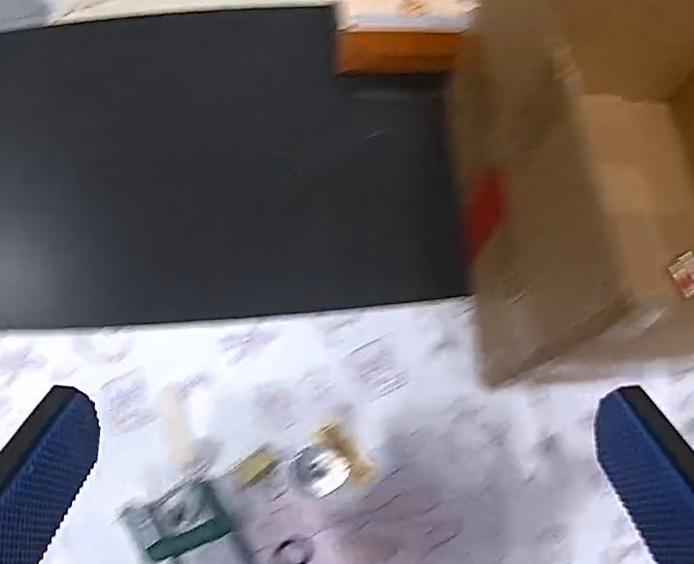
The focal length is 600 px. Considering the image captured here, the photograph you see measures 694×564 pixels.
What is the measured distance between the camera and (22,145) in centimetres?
48.5

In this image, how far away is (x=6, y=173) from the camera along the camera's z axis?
1.557ft

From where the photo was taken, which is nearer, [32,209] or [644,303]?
[644,303]

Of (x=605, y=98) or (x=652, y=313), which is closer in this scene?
(x=652, y=313)

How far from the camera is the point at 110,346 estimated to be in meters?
0.439

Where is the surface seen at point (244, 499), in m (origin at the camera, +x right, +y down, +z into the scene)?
(-0.075, 0.161, 0.414)

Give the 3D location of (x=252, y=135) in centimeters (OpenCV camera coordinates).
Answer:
(-8.3, -12.8, 51.1)

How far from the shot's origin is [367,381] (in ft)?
1.485

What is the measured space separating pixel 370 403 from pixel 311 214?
16.2 centimetres

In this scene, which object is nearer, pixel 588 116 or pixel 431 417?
pixel 431 417

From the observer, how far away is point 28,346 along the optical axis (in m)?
0.429

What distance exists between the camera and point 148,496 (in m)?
0.406

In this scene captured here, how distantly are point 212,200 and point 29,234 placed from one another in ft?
0.540

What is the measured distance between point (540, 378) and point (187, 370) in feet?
0.850

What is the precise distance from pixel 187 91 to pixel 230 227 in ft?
0.478

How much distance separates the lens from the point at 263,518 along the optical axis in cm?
41.1

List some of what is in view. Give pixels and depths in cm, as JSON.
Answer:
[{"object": "black table", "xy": [91, 159], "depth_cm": 48.7}]

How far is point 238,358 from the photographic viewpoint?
1.468 ft
